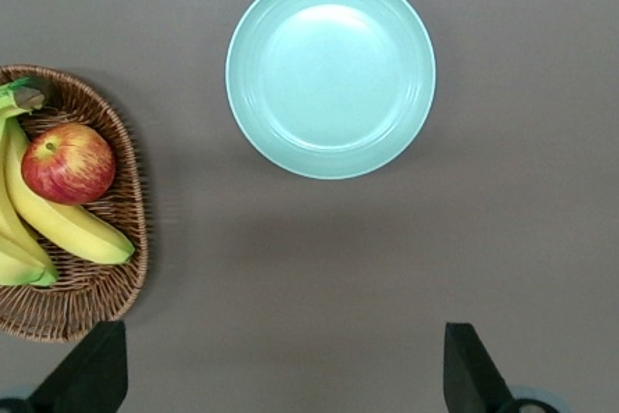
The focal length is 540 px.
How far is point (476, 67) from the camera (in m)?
0.532
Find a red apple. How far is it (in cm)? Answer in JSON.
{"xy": [68, 166], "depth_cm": 48.0}
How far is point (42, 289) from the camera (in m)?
0.565
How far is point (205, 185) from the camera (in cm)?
55.1
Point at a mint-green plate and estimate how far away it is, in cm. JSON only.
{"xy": [331, 57], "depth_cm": 52.5}
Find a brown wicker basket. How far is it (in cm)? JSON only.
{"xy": [89, 294], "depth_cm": 56.2}
